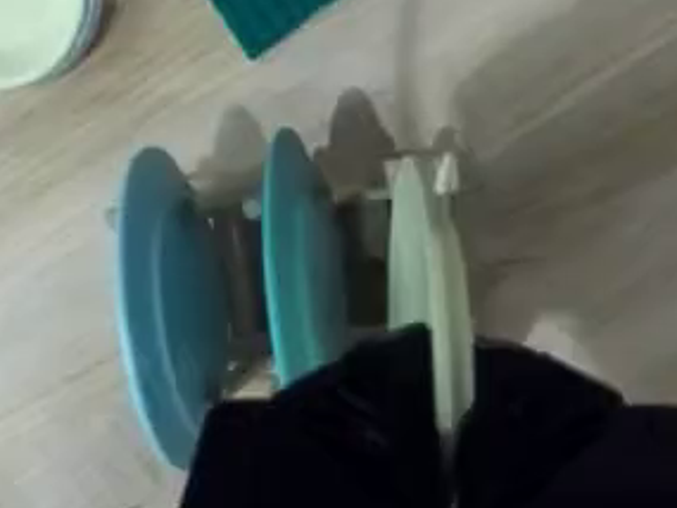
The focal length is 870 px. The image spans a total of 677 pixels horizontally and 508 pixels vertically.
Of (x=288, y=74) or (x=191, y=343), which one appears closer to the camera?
(x=191, y=343)

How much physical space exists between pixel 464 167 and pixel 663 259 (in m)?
0.088

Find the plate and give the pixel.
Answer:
(421, 255)

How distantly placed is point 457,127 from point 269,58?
8.2cm

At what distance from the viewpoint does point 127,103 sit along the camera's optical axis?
0.382 m

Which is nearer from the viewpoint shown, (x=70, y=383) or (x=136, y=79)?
(x=136, y=79)

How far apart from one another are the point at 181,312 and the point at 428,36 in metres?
0.148

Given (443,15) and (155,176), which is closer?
(155,176)

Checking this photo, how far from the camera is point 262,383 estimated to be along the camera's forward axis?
1.263 feet

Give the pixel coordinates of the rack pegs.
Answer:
[447, 174]

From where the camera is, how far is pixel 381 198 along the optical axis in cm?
34.9

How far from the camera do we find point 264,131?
36.9 cm

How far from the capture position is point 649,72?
1.071 ft

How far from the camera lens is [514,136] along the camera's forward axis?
1.126 ft

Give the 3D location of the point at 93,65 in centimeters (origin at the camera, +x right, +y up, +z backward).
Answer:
(-10.1, 7.9, -38.3)

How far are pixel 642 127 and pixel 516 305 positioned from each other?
0.285ft

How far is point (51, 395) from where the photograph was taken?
41.4 centimetres

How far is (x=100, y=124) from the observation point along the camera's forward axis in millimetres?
387

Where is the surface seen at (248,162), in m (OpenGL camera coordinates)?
(-0.037, 0.038, -0.373)
